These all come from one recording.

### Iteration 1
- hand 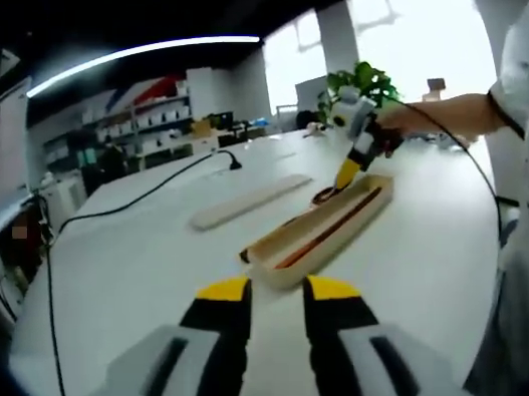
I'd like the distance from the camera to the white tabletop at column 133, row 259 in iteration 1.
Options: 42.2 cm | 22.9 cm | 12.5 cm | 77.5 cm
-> 22.9 cm
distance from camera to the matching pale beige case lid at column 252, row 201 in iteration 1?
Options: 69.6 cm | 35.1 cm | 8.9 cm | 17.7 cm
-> 35.1 cm

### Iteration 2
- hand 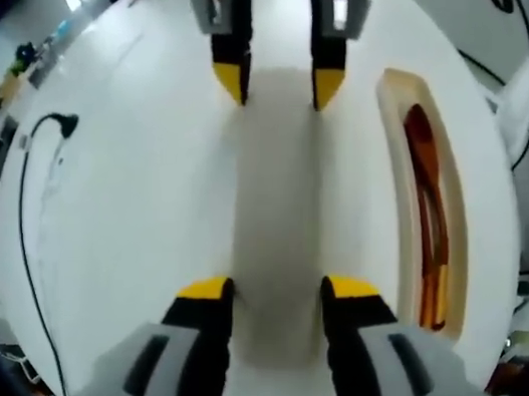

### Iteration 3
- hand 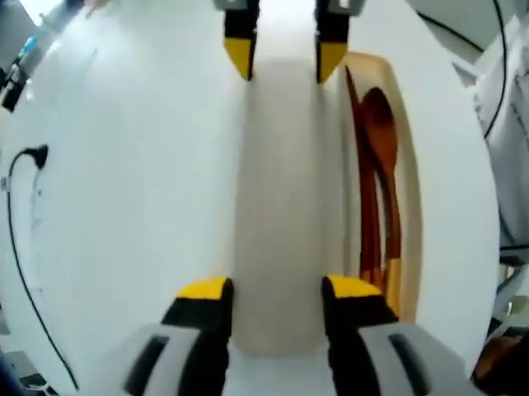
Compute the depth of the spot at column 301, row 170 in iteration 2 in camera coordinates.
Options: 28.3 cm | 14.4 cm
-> 14.4 cm
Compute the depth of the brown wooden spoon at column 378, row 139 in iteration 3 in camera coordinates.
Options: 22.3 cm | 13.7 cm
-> 13.7 cm
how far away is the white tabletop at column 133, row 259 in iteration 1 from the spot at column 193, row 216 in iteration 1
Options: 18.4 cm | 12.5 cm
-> 12.5 cm
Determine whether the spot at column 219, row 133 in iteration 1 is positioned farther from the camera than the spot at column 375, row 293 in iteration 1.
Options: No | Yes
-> Yes
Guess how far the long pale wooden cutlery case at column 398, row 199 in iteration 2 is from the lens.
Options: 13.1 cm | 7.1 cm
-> 13.1 cm
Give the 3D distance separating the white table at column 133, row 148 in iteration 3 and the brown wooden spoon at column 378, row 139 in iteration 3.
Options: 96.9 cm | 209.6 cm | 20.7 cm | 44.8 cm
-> 20.7 cm
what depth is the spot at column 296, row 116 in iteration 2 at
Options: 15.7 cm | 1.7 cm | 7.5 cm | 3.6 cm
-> 15.7 cm
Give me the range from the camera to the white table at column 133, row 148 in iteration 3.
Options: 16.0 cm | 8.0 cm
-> 16.0 cm
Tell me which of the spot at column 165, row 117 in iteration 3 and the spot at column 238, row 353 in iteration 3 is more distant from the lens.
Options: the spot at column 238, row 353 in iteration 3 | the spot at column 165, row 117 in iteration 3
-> the spot at column 165, row 117 in iteration 3
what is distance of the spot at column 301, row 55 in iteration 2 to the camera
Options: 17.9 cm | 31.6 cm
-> 17.9 cm
